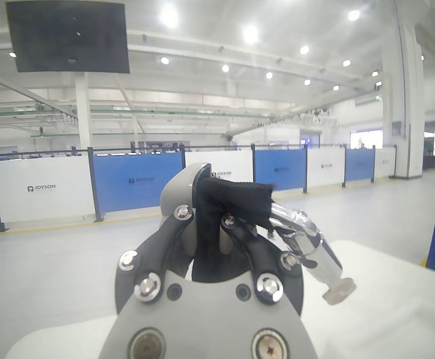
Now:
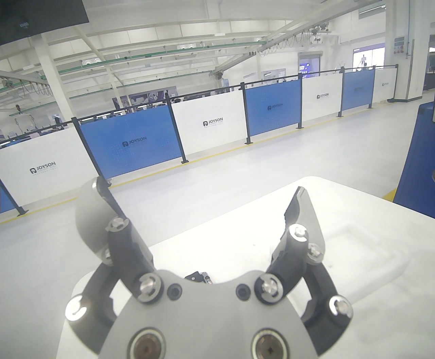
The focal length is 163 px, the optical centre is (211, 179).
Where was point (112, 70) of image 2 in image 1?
[138, 118]
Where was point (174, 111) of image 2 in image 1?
[186, 158]
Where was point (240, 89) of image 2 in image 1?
[250, 149]
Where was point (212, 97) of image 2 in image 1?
[223, 152]
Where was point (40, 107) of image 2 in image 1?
[62, 136]
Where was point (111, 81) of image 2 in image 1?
[134, 128]
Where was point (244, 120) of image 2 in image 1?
[251, 177]
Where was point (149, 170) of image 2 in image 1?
[148, 212]
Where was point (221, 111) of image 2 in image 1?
[230, 166]
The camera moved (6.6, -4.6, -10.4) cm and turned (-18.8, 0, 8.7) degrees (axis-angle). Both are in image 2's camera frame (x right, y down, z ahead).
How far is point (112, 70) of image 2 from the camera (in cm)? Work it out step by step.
In image 1: (138, 118)
Lens distortion: too large to triangulate
Estimated depth ≈ 624.1 cm
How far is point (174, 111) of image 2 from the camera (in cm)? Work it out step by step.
In image 1: (186, 158)
Lens distortion: small
With the camera's turn undone = (186, 158) rotated by (18.8, 0, -8.7) degrees = (176, 104)
Shift in y = 104 - 111 = -7 px, too small to triangulate
Estimated depth ≈ 277.6 cm
